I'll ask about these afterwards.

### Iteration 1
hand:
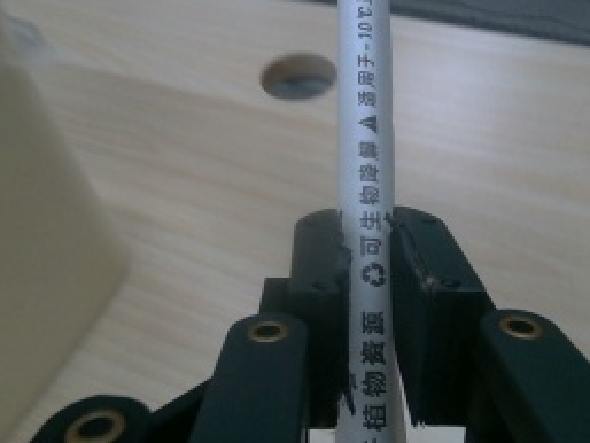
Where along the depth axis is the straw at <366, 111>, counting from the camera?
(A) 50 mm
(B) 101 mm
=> B
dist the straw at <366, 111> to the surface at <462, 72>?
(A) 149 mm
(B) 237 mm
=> B
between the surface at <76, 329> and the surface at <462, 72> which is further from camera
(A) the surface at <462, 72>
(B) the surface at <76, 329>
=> A
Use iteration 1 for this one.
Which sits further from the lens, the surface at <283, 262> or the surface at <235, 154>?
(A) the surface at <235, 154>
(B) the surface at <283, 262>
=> A
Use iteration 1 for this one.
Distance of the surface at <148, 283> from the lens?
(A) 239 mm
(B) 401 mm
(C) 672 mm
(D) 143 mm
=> A

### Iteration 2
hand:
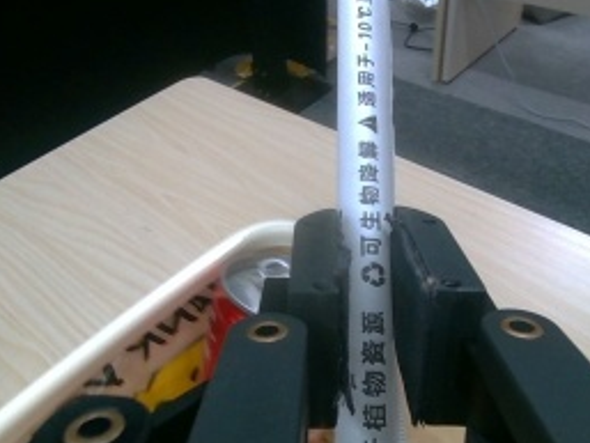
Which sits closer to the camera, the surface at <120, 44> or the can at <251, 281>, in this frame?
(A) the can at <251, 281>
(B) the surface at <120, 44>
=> A
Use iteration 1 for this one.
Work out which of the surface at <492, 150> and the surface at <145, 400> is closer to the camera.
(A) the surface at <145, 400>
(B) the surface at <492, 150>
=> A
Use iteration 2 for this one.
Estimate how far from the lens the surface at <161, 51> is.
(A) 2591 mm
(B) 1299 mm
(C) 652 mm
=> B
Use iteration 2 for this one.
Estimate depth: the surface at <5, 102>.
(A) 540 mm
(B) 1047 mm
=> B
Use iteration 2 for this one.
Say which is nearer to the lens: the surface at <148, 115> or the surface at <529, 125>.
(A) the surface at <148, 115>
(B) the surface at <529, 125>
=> A
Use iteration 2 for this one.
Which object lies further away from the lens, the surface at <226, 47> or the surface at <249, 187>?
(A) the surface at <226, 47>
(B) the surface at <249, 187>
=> A
